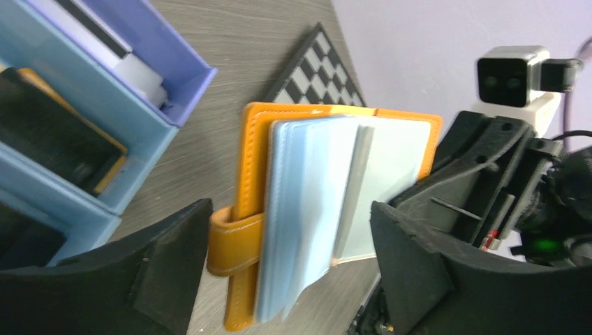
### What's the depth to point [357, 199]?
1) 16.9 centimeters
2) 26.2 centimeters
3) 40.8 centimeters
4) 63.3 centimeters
1

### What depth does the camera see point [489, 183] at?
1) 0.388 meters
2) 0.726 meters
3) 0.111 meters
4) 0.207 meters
4

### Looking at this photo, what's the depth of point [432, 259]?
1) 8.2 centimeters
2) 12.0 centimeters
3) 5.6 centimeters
1

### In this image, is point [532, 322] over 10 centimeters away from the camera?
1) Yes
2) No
2

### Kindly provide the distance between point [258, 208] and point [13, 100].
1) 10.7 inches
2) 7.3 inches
2

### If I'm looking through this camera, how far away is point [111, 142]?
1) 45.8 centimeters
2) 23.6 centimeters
2

